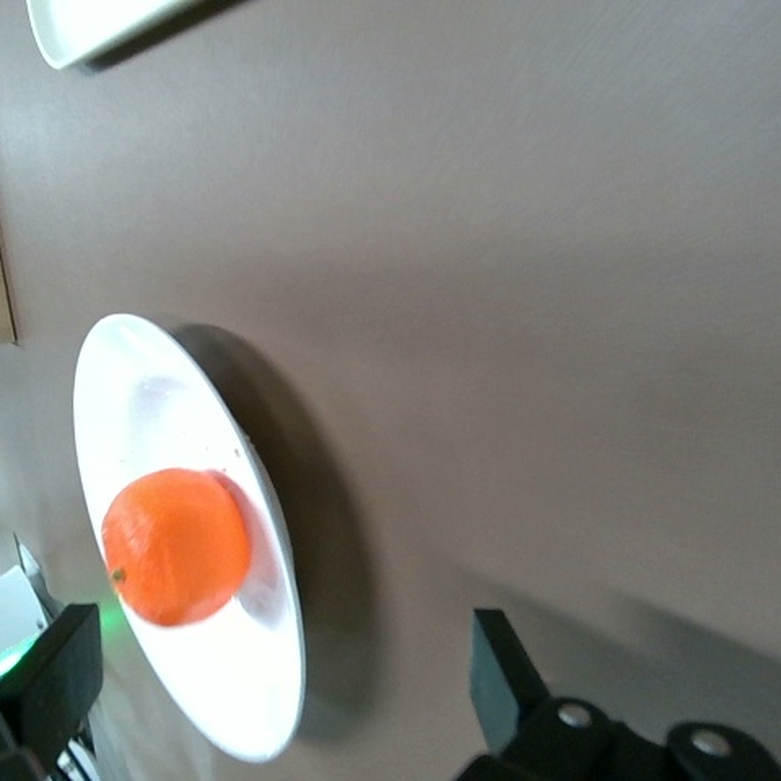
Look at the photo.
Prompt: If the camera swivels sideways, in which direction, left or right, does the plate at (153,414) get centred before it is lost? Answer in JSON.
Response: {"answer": "left"}

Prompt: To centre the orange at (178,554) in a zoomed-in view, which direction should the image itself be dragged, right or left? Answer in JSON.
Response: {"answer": "right"}

